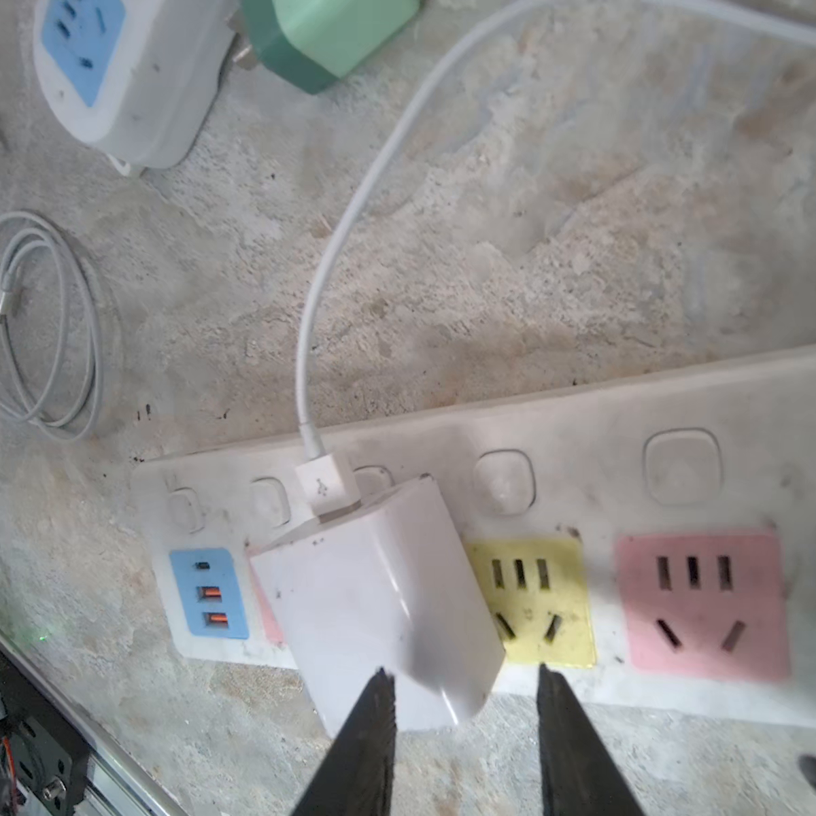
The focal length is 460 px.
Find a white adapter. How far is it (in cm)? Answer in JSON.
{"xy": [128, 58], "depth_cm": 15.3}
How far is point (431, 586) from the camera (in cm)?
12.4
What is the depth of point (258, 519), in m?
0.161
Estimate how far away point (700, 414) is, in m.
0.103
